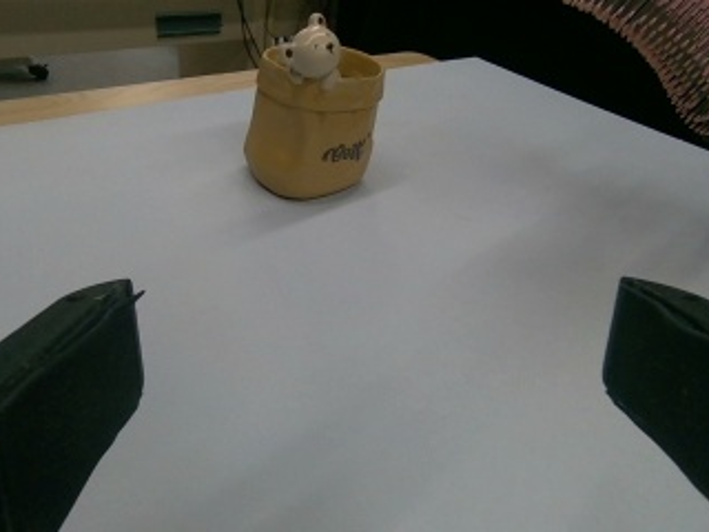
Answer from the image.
Input: Does the spot at (251,424) lie farther from the camera than the spot at (280,29)? True or false?
Output: false
Input: Which sits closer to the camera, the spot at (47,508) or the spot at (659,69), in this frame? Tell me briefly.
Output: The spot at (47,508) is the nearer one.
Input: How far away does the spot at (98,32) sit from the point where this was shot? Tell me briefly.
Output: The camera is 49.0 in from the spot at (98,32).
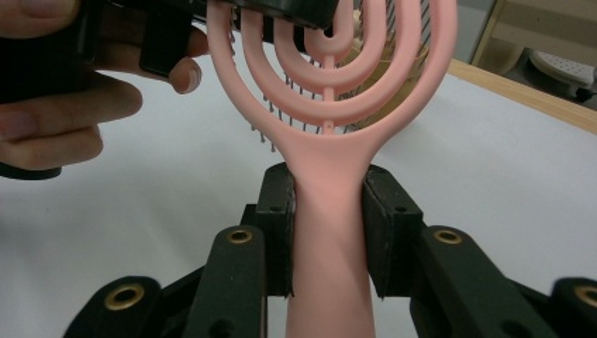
Input: Does the spot at (568,26) lie farther from the camera than the spot at (252,134)? True or false?
Output: true
Input: Which sits closer to the camera, the spot at (320,214) or the spot at (545,171), in this frame? Tell me briefly.
Output: The spot at (320,214) is the nearer one.
Input: How far away does the spot at (37,321) sit from the point where this was shot? Tell me briefly.
Output: The camera is 6.9 in from the spot at (37,321).
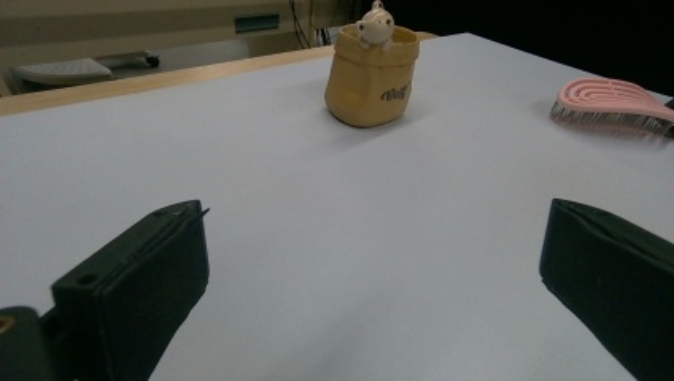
Input: Does the spot at (345,226) lie farther from the camera than the spot at (441,97)? True or false?
Output: false
Input: Which sits closer to the camera, the spot at (433,251) or the spot at (644,245), in this frame? Tell me briefly.
Output: The spot at (644,245) is the nearer one.
Input: How far away does the spot at (643,324) sit from the point where this was shot? Tell me briefly.
Output: The camera is 2.5 in from the spot at (643,324).
